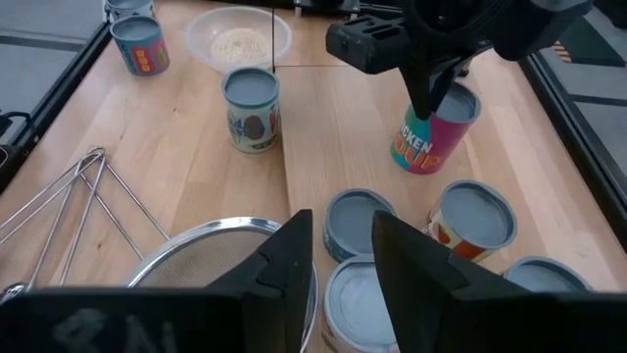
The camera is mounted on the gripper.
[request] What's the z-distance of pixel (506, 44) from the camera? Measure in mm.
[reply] Approx. 207 millimeters.
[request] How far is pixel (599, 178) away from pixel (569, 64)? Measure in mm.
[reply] Approx. 2712 millimeters.
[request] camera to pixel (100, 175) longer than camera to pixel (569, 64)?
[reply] No.
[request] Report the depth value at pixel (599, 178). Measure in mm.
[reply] Approx. 412 millimeters.
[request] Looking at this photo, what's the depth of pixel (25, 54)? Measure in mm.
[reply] Approx. 1901 millimeters.
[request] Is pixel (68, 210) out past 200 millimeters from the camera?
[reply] Yes.
